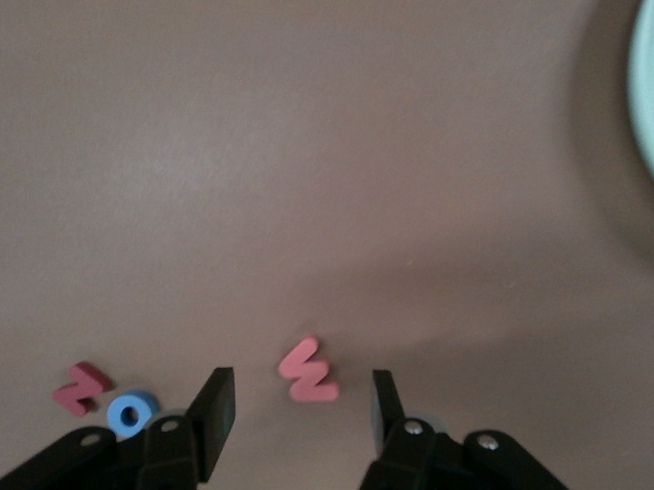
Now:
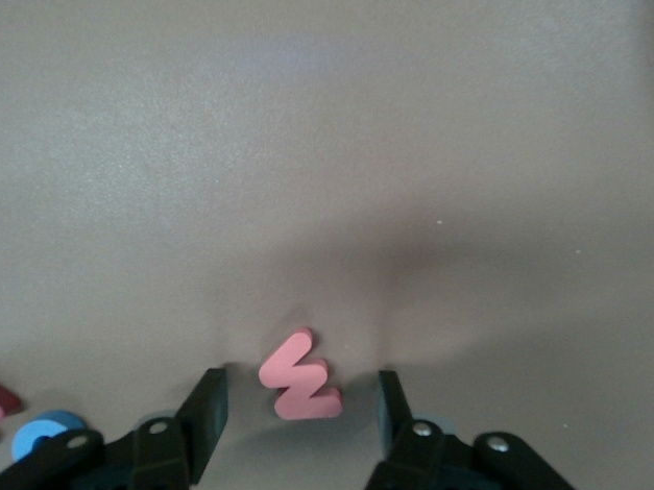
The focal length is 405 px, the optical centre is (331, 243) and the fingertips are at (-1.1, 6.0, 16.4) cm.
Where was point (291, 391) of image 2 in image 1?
[301, 380]
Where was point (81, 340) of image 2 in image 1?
[155, 340]
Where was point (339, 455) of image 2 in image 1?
[338, 429]
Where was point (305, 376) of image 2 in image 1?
[312, 370]
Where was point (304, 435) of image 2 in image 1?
[311, 413]
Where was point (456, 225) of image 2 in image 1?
[422, 264]
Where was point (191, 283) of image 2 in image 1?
[232, 301]
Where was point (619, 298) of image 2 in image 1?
[543, 321]
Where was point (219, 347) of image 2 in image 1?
[252, 348]
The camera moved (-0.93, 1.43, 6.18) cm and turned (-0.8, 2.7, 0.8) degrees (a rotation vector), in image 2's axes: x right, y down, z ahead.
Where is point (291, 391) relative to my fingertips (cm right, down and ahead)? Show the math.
Match in image 1: (301, 380)
Lens distortion: small
With the camera's turn undone = (301, 380) rotated by (0.8, -2.7, -0.8) degrees = (284, 375)
Shift in y = 375 - 391 = -16 px
Pixels from centre = 375 - 243 = 132 px
Depth = (focal length · move down - pixels from centre · move ahead) / shift = (405 · 1.43 - 132 · 6.18) / (-16) = (579.15 - 815.76) / (-16) = -236.61 / (-16) = 14.8 cm
Right of the camera = (x - centre x) · depth / focal length = (291 - 331) · 14.8 / 405 = -1.5 cm
Down from the camera = (y - centre y) · depth / focal length = (391 - 243) · 14.8 / 405 = 5.4 cm
Offset = (right, down, depth) - fingertips = (-1.5, 5.4, 14.8) - (-1.1, 6.0, 16.4) = (-0.4, -0.6, -1.6) cm
Between the fingers? yes
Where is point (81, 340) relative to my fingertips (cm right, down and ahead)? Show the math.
Match in image 1: (155, 340)
Lens distortion: small
With the camera's turn undone = (155, 340) rotated by (0.8, -2.7, -0.8) degrees = (134, 339)
Shift in x = 134 - 81 = 53 px
Pixels from centre = 134 - 331 = -197 px
Depth = (focal length · move right - pixels from centre · move ahead) / shift = (405 · (-0.93) - (-197) · 6.18) / 53 = (-376.65 - (-1217.46)) / 53 = 840.81 / 53 = 15.9 cm
Right of the camera = (x - centre x) · depth / focal length = (81 - 331) · 15.9 / 405 = -9.8 cm
Down from the camera = (y - centre y) · depth / focal length = (340 - 243) · 15.9 / 405 = 3.8 cm
Offset = (right, down, depth) - fingertips = (-9.8, 3.8, 15.9) - (-1.1, 6.0, 16.4) = (-8.7, -2.2, -0.5) cm
Between the fingers? no
